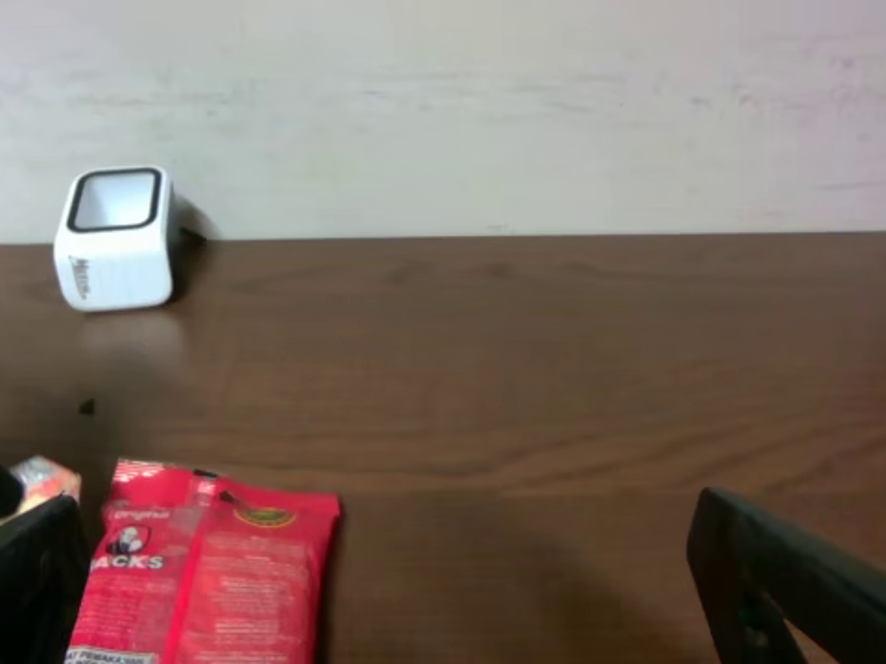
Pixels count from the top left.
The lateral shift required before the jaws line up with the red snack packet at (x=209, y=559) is 7 cm to the left.
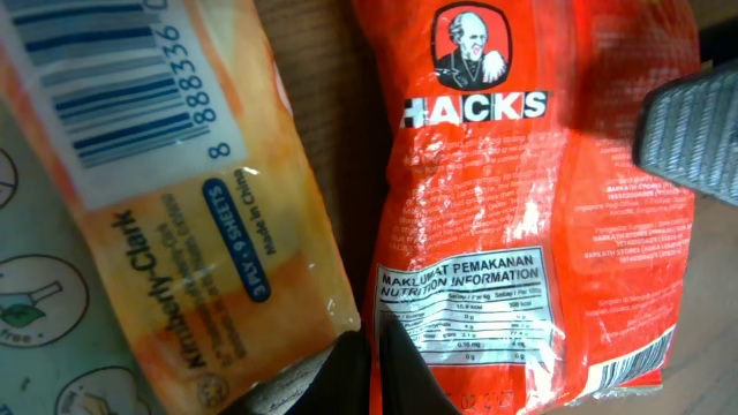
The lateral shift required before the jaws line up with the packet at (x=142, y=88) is 4 cm to the left.
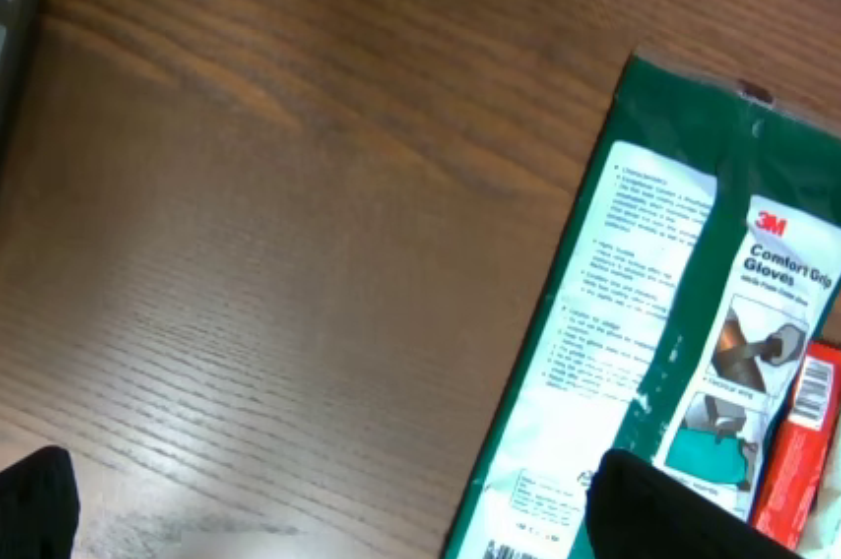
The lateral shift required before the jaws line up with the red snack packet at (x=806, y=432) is 23 cm to the right.
